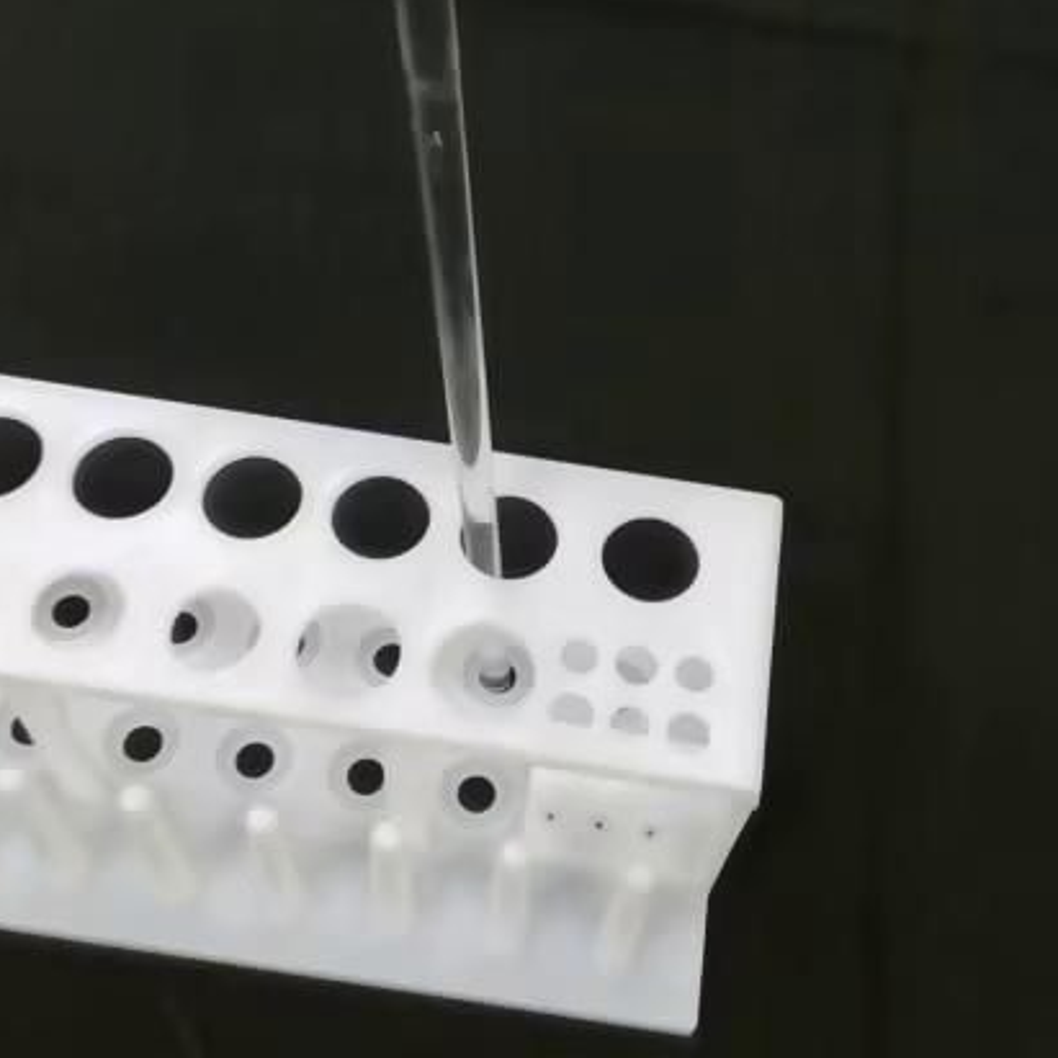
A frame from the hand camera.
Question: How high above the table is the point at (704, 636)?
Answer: Approximately 8.8 cm

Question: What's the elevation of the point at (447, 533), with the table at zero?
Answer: Approximately 8.7 cm

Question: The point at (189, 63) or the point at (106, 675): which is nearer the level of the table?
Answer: The point at (189, 63)

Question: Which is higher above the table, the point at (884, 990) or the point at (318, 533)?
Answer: The point at (318, 533)

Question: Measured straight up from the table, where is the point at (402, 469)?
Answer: Approximately 8.7 cm

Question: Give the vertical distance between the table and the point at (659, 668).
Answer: Approximately 8.7 cm

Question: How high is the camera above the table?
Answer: Approximately 40.1 cm

